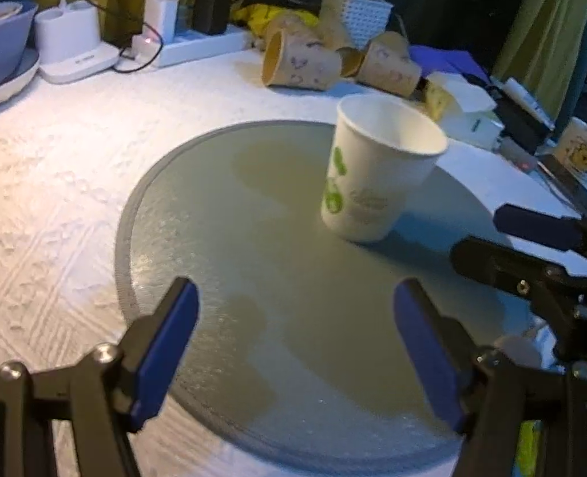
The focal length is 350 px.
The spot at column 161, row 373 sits 0.082m from the camera.
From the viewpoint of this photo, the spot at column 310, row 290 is 0.202m away.
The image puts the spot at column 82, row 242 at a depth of 0.186m.
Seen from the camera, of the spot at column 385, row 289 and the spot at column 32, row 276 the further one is the spot at column 385, row 289.
